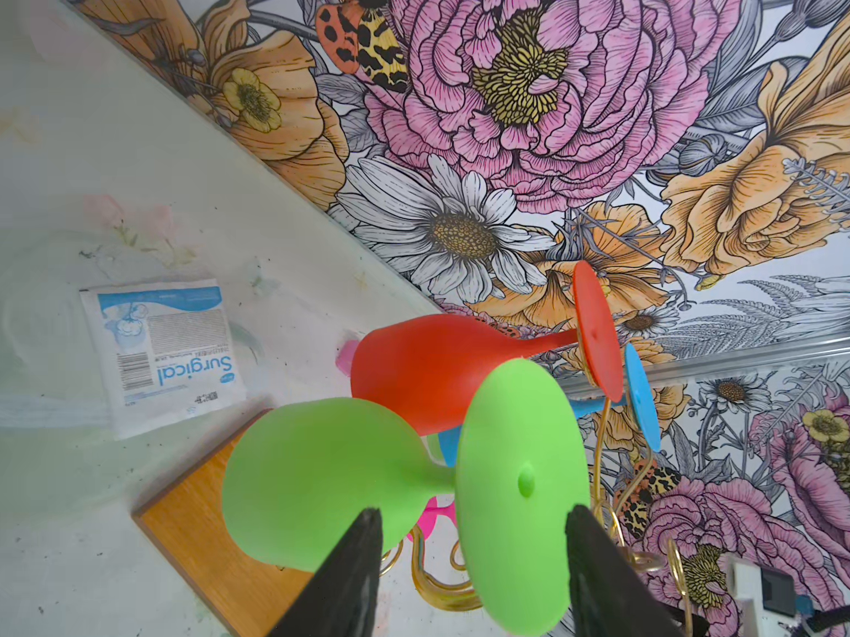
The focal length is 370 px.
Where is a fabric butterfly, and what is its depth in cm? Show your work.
Pixel: (359, 39)
Edge pixels: (331, 59), (396, 38)
Size in pixels = √((396 − 331)² + (59 − 38)²) = 68 px
Real size ≈ 6.8 cm
Depth = focal length × real size / size in pixels = 370 × 6.8 / 68 = 37.0 cm
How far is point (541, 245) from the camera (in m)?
0.56
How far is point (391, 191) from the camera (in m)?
0.49
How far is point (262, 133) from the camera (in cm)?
43.1
